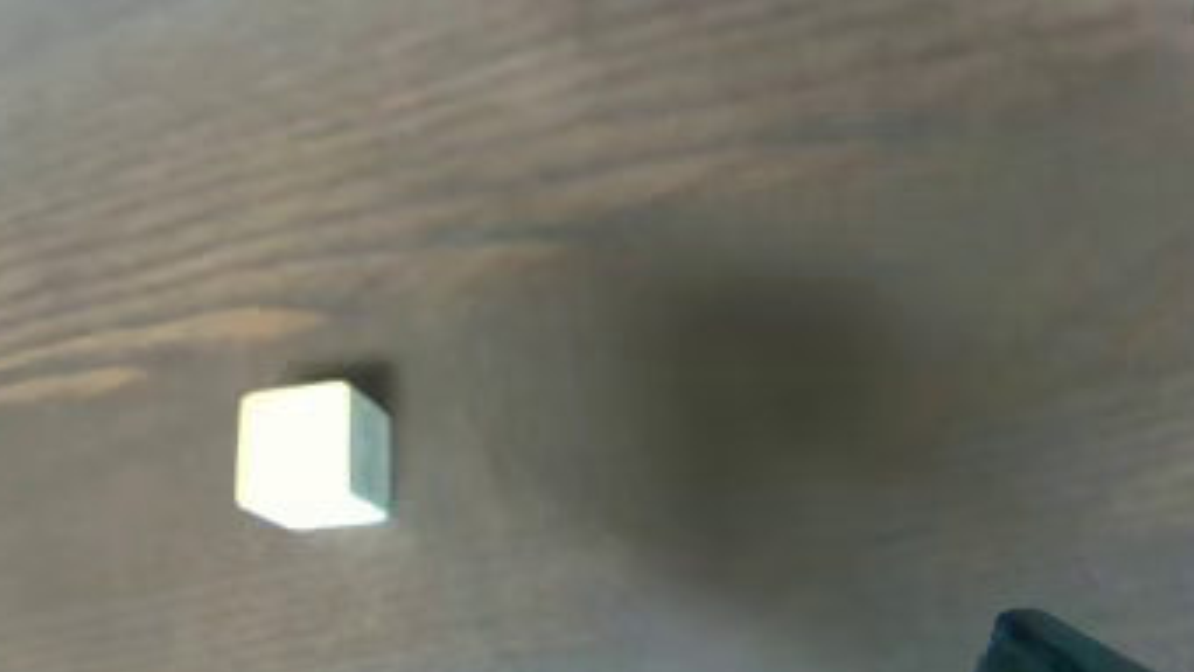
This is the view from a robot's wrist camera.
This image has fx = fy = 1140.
Input: What gripper opening do I need for the block seen at x=313, y=425?
Output: 40mm
Input: distance camera the block seen at x=313, y=425
Output: 288mm
